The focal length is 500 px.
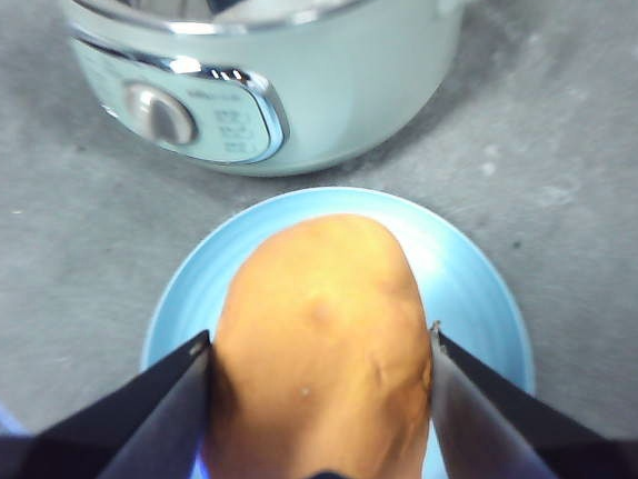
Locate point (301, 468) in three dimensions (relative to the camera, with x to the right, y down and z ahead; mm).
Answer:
(-3, 43, 94)

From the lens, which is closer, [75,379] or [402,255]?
[402,255]

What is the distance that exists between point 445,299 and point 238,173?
0.485 ft

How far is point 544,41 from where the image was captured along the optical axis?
369mm

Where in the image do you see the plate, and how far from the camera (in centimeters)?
(479,305), 28.1 centimeters

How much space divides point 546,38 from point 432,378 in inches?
13.39

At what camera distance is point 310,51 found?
0.232 meters

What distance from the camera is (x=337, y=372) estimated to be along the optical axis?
10.0cm

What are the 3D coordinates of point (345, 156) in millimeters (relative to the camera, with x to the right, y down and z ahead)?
(16, -51, 307)

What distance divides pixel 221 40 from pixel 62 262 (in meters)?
0.189

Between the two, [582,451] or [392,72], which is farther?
[392,72]

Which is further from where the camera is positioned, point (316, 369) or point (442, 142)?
point (442, 142)

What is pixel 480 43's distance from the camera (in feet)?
1.223

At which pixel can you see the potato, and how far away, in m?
[320,356], 0.102 m

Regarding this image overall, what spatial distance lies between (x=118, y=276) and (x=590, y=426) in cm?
28.4

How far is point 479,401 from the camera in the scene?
0.095 meters

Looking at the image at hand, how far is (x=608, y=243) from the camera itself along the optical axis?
0.989ft

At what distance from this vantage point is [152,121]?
0.261 m

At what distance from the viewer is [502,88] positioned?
0.355 m
